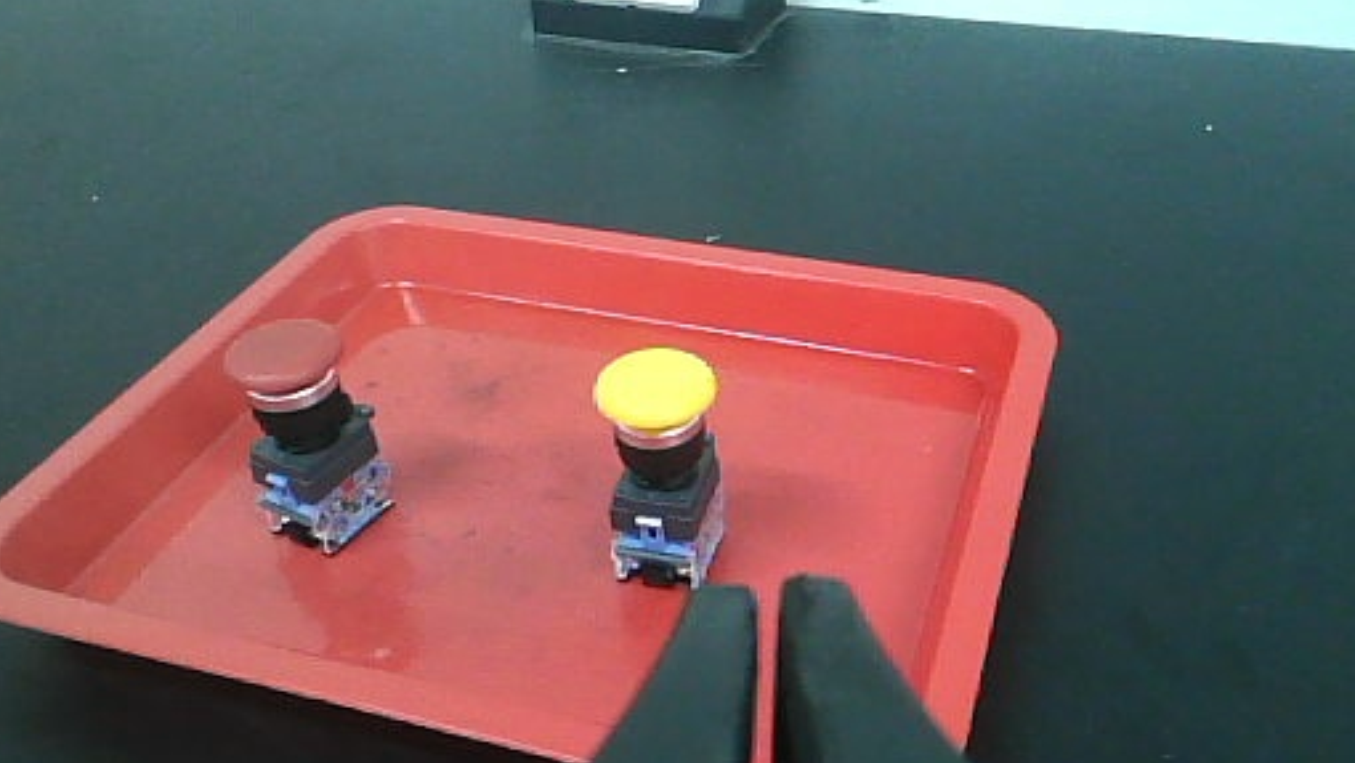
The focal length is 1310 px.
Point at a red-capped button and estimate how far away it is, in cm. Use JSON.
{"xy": [282, 354], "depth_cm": 43.4}
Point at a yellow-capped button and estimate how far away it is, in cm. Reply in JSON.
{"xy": [649, 392], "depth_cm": 41.2}
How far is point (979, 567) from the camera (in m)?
0.409
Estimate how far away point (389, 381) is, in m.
0.548
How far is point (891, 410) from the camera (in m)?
0.522
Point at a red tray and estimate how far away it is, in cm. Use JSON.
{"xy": [880, 405], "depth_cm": 52.5}
